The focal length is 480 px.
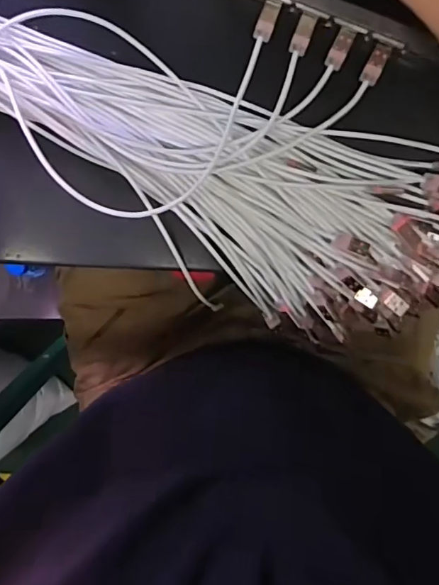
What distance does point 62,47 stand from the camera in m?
0.349

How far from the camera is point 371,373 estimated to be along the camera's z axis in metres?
0.530

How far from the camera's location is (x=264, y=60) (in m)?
0.348

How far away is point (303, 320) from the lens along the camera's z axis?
1.320 feet

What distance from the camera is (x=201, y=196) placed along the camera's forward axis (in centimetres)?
36.4

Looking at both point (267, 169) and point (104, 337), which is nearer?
point (267, 169)

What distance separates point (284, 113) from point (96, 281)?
0.286 m

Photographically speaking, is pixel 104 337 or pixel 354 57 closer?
pixel 354 57

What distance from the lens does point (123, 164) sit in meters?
0.358

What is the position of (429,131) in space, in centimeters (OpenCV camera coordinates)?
(15.4, -12.0, 36.1)

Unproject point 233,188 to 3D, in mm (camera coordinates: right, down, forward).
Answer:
(10, -79, 362)

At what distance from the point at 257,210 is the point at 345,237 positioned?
0.221 ft

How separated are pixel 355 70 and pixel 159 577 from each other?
1.161 ft

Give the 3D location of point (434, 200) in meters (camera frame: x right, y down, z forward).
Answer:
(0.159, -0.070, 0.369)

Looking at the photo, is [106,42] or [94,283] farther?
[94,283]

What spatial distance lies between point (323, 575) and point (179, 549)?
0.275 feet

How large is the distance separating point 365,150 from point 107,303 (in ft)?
1.044

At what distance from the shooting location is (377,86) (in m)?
0.351

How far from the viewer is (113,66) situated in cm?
35.5

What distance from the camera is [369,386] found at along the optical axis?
532 millimetres

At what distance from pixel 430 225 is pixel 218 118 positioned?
0.581 feet
